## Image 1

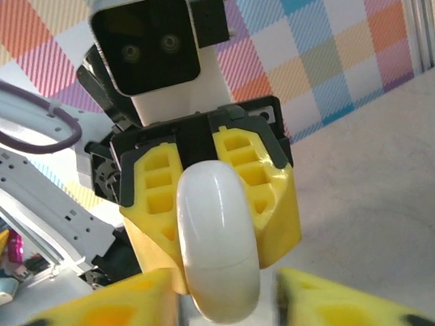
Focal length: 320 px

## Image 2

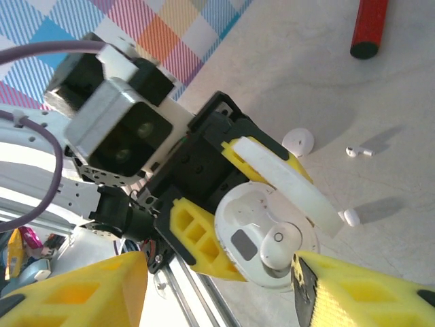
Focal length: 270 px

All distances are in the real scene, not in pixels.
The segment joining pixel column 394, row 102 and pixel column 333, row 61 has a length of 139 mm.
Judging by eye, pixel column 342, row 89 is 417 mm from the camera.
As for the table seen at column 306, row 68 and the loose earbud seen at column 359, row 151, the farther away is the table.
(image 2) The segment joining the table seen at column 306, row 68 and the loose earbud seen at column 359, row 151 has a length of 207 mm.
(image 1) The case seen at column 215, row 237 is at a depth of 86 mm.
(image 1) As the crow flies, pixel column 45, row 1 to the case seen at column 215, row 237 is 670 mm.
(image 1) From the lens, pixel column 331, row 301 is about 69 mm away.
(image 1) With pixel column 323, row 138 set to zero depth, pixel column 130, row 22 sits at -569 mm.
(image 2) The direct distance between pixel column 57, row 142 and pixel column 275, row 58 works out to 452 mm.
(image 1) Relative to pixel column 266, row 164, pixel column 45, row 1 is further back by 460 mm.
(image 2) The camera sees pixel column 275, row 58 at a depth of 553 mm.
